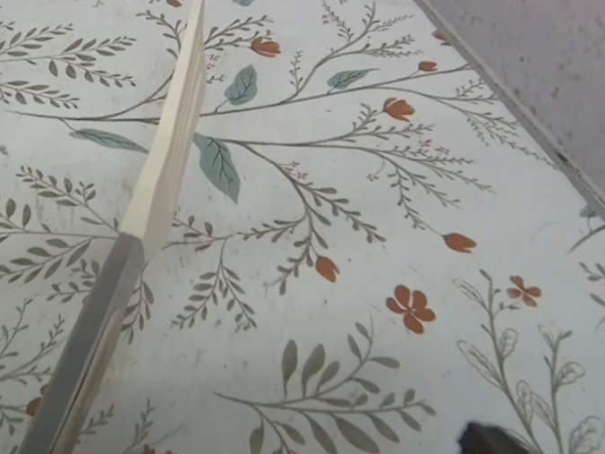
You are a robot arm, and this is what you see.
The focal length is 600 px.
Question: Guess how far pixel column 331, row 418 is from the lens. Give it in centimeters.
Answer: 20.6 cm.

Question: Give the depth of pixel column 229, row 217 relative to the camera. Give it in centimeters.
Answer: 24.3 cm.

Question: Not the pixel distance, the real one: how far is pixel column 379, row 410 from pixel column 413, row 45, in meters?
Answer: 0.201 m.

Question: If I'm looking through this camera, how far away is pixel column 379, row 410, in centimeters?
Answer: 21.1 cm.

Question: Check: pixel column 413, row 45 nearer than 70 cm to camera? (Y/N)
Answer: Y.

